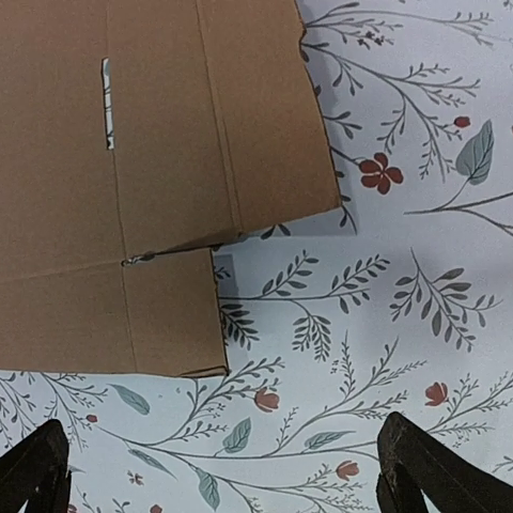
vertical gripper-frame offset to the slit near <106, 61> (cm)? Just the number. Use signs: + is up.
11.2
What planar move lines the claw up with the cardboard near <14, 218>, no forward motion (cm)? Just the number. Use signs: + is right and up.
-13.1, 2.1
Would you say the slit near <106, 61> is left or right of the gripper?
left
how far is the slit near <106, 61> in front of gripper along the direction its pointing
[cm] Just the number.
15.4
